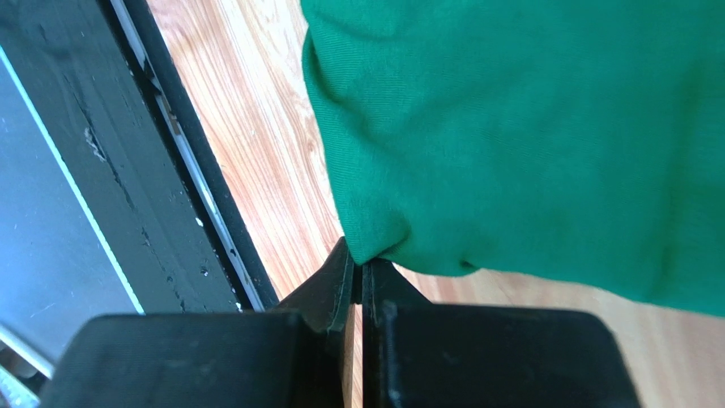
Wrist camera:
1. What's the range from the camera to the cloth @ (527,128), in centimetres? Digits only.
14.5
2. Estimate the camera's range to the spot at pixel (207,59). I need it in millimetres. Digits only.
223
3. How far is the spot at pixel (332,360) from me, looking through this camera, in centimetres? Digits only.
5.2
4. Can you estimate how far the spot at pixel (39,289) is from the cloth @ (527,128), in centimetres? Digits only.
51.4
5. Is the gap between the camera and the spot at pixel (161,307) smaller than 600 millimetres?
Yep
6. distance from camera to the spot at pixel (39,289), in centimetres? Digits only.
40.5
